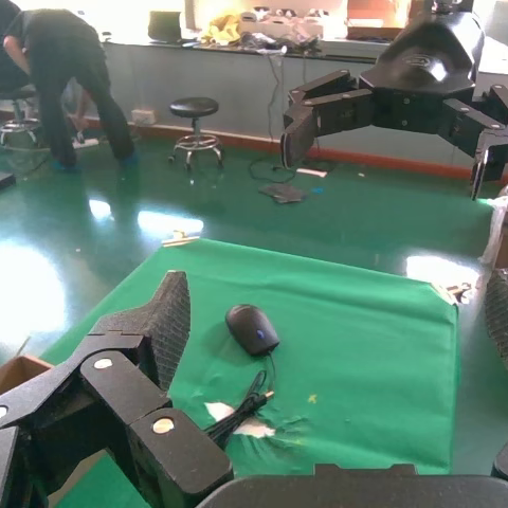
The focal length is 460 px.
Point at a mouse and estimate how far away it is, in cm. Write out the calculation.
Position in the image: (248, 323)
Opposite edges: (236, 306), (267, 352)
Apparent size = sqrt((267 - 236)**2 + (352 - 306)**2) = 55 px
Real size ~ 8.8 cm
Distance from the camera = focal length * real size / apparent size = 460 * 8.8 / 55 = 73.6 cm
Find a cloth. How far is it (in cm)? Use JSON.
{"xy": [360, 410], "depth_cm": 62.1}
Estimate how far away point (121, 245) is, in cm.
246.4
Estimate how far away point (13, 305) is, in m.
2.025
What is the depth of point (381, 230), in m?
2.626
